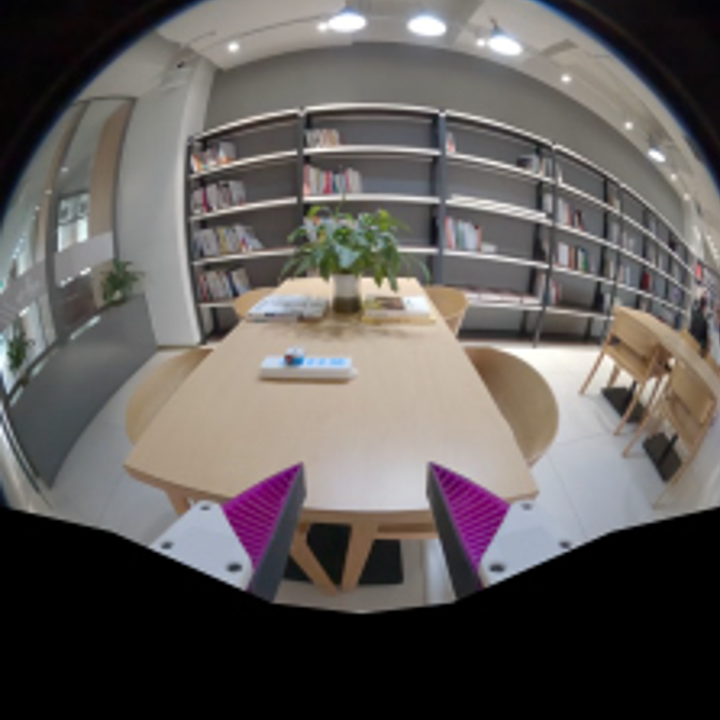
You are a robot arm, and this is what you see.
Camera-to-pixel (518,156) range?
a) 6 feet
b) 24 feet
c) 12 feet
a
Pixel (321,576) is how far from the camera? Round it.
2 feet
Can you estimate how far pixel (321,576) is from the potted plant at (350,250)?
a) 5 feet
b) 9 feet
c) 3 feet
c
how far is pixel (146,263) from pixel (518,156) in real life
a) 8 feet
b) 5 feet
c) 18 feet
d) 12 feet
d
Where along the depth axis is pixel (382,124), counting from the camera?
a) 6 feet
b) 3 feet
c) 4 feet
a
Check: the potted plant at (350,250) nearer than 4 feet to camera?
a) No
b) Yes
b
